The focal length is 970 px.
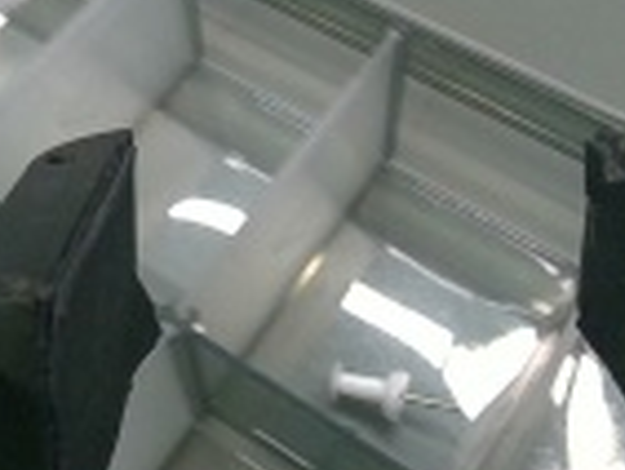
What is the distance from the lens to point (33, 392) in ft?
0.226

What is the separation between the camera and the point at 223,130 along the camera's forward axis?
203 mm

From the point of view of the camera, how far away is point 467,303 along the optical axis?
0.185 m

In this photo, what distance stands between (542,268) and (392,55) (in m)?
0.054

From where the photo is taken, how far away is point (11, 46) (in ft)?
0.704

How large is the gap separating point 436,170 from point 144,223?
0.060 meters

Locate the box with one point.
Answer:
[15, 37]

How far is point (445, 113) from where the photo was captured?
193mm

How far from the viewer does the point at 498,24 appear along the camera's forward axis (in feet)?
0.692

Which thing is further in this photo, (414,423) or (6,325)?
(414,423)

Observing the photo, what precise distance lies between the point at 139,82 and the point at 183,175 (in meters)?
0.021

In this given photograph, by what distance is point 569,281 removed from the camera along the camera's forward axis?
187 millimetres

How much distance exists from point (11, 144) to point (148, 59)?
0.038 meters

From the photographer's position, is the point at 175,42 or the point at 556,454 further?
the point at 175,42

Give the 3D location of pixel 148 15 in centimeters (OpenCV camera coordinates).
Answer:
(-3.2, -4.3, 18.2)

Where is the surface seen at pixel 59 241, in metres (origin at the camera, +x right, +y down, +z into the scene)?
(-0.020, 0.000, 0.076)

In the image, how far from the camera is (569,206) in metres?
0.189

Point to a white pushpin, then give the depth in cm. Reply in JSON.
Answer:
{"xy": [365, 392], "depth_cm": 17.2}
